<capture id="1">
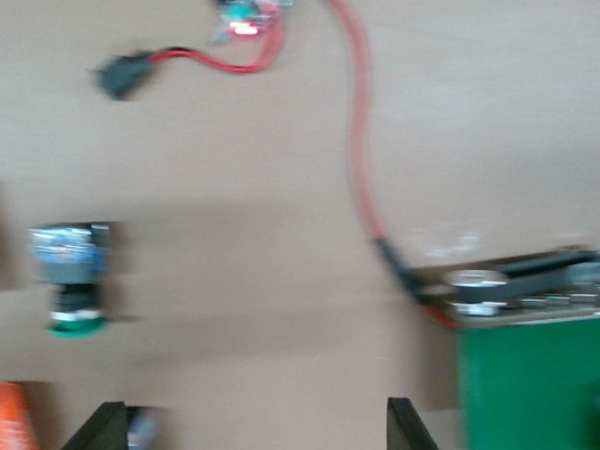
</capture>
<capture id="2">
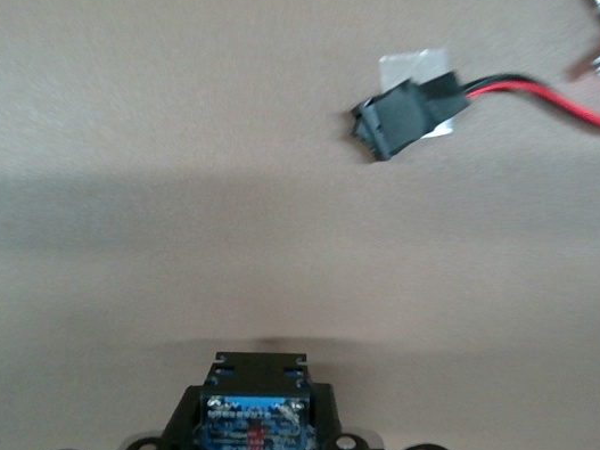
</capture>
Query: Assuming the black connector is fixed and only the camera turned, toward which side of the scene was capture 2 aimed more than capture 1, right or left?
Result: left
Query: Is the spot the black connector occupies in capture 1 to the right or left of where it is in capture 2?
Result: left
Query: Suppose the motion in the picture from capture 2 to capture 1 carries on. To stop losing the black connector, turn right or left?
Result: left
